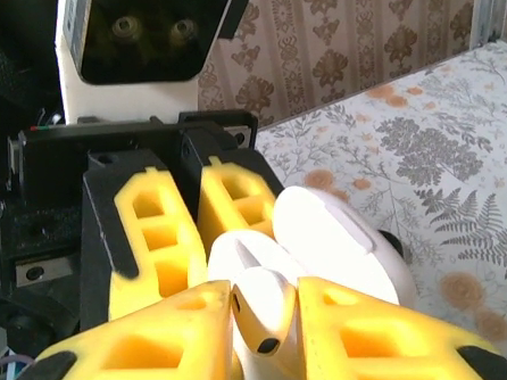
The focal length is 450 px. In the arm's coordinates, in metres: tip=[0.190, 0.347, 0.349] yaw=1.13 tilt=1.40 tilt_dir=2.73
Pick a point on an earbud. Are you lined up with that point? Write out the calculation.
Earbud: pixel (265, 307)
Where the gripper would land if lowered vertically: (264, 299)
Error right in the picture ≈ 0.001 m
Error up in the picture ≈ -0.005 m
Picture right, in the arm's axes = (cos(yaw), sin(yaw)) = (cos(1.13), sin(1.13)) = (0.427, 0.904)
Picture up, in the arm's axes = (-sin(yaw), cos(yaw)) = (-0.904, 0.427)
Move = error right × picture right + error up × picture up = 0.001 × (0.427, 0.904) + (-0.005) × (-0.904, 0.427) = (0.005, -0.001) m
Goal = tip + move = (0.190, 0.347) + (0.005, -0.001) = (0.195, 0.346) m
Distance to move = √(0.005² + (-0.001)²) = 0.005 m
Lined up (within 0.02 m)? 0.005 < 0.02, so yes
